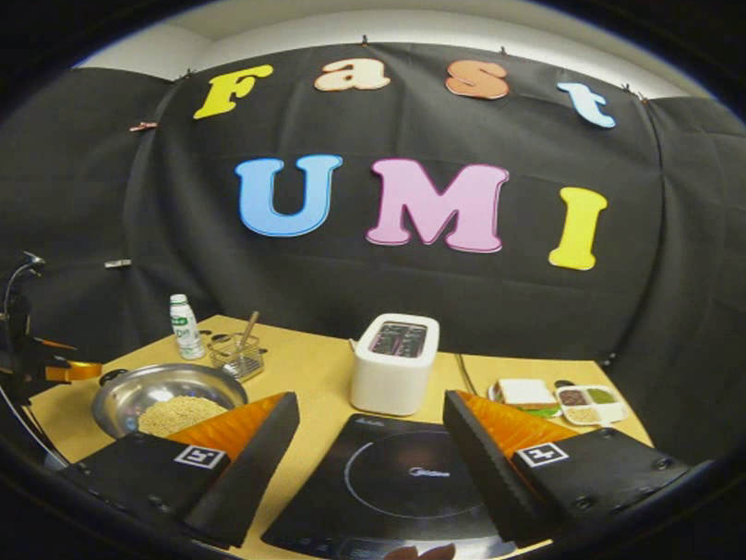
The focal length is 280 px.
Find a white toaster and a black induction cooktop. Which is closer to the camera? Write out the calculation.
White toaster: pixel (395, 348), depth ≈ 42.4 cm
Black induction cooktop: pixel (388, 496), depth ≈ 23.5 cm
Depths: 23.5 < 42.4
Answer: black induction cooktop
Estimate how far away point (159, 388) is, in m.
0.357
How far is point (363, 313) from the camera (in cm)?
83.0
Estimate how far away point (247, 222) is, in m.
0.828
